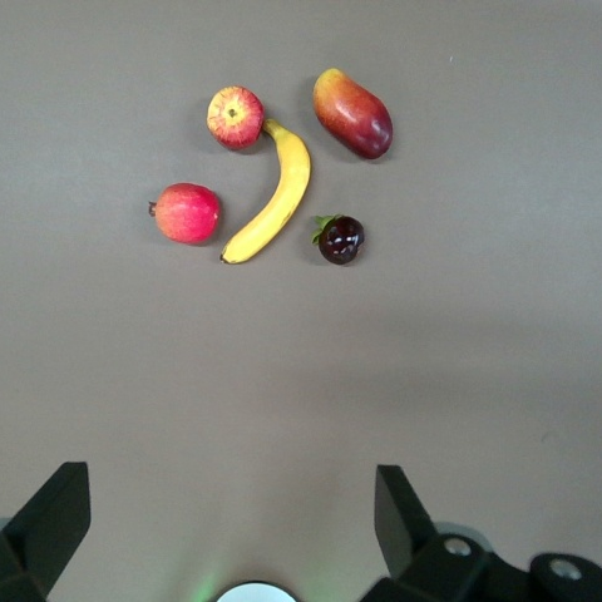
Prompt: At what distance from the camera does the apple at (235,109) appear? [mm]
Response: Looks like 570 mm.

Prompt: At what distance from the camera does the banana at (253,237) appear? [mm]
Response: Looks like 616 mm.

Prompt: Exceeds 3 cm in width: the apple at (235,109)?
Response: Yep

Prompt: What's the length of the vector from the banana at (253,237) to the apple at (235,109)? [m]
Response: Best guess: 0.15 m.

